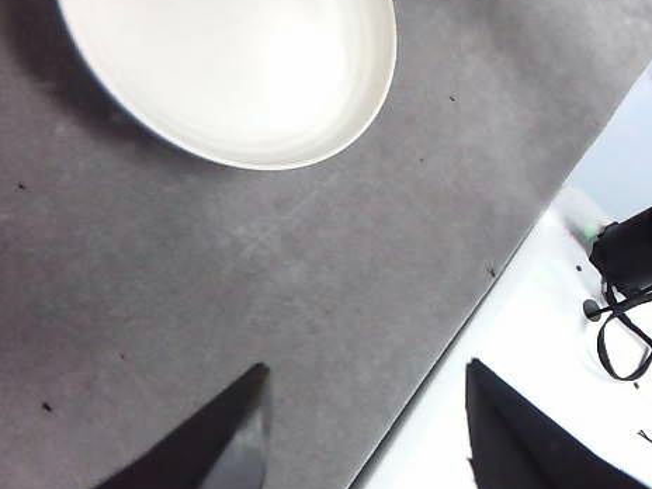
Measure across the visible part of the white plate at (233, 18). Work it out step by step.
Real size ≈ 23.3 cm
Opposite edges: (70, 29), (395, 29)
Size in the image = 395 − 70 = 325 px
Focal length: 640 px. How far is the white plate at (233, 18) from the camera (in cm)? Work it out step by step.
Distance from the camera = focal length × real size ÷ size in the image = 640 × 23.3 ÷ 325 = 45.9 cm
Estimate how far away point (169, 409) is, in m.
0.349
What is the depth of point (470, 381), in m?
0.115
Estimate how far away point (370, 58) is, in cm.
49.8
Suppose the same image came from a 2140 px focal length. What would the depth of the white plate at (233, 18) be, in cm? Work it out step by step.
Distance from the camera = focal length × real size ÷ size in the image = 2140 × 23.3 ÷ 325 = 153.4 cm
